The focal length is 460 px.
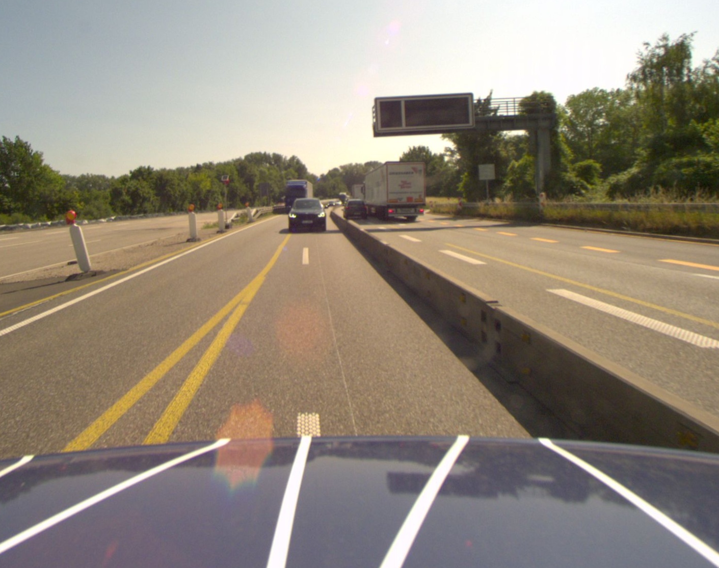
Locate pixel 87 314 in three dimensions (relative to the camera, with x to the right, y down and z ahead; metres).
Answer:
(-4.29, 0.48, 6.99)

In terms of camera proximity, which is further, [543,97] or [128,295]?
[543,97]

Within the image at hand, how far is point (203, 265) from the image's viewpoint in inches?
473

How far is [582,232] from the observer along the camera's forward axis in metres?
19.9

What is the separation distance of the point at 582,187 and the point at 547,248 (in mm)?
14467

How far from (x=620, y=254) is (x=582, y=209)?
29.2ft

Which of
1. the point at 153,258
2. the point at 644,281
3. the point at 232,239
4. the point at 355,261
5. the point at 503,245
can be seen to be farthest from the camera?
the point at 232,239

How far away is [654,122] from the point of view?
2798 centimetres

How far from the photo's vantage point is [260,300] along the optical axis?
25.7 feet

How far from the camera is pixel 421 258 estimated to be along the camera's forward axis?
12959 millimetres

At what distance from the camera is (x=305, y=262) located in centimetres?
1234

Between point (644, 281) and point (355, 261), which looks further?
point (355, 261)

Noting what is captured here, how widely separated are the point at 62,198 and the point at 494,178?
49941mm

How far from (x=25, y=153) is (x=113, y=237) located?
175ft

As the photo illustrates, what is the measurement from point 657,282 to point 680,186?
51.1 feet

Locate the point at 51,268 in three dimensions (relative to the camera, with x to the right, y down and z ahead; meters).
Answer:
(-10.51, -0.48, 14.76)

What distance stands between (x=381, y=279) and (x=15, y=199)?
72696 millimetres

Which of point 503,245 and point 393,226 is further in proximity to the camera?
point 393,226

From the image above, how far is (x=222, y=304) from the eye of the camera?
24.8 ft

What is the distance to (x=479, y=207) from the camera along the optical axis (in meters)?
32.8

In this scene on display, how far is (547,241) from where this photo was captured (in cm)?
1635

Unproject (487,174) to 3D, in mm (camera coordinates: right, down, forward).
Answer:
(8312, -7328, 31282)

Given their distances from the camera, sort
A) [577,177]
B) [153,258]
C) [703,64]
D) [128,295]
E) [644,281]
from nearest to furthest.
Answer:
[128,295]
[644,281]
[153,258]
[703,64]
[577,177]
